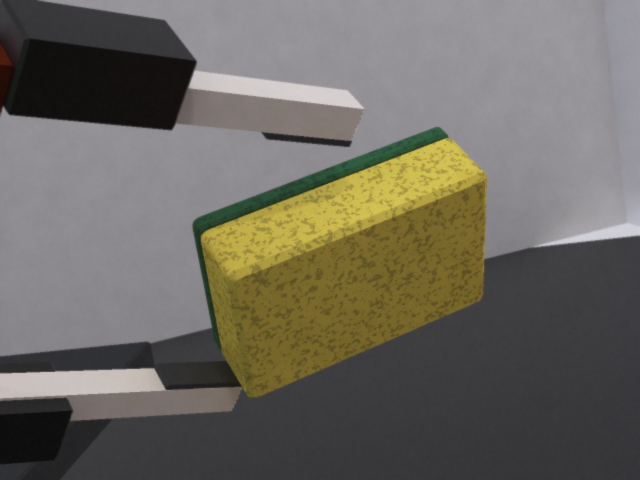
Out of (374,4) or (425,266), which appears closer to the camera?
(425,266)

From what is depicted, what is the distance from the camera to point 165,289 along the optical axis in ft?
13.108

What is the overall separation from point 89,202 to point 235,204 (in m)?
3.567

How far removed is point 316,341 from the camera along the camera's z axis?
15.26 inches

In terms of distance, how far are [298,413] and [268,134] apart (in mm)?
2857

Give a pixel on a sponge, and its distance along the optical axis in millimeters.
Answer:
(343,259), 369 millimeters

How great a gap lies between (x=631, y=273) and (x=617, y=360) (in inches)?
31.77

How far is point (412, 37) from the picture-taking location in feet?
13.567

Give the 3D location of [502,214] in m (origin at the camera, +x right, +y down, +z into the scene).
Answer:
(0.672, -0.094, 4.363)

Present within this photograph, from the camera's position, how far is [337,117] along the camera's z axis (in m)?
0.346

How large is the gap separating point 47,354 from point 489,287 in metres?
3.067

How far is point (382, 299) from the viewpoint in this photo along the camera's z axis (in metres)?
0.390

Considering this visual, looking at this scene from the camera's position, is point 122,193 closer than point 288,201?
No

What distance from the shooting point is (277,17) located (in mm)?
3968

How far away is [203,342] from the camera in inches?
154.25

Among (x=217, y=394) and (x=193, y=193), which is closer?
(x=217, y=394)

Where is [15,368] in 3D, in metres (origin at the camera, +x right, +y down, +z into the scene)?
(-0.094, 0.040, 0.367)

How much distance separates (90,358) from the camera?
1013 mm
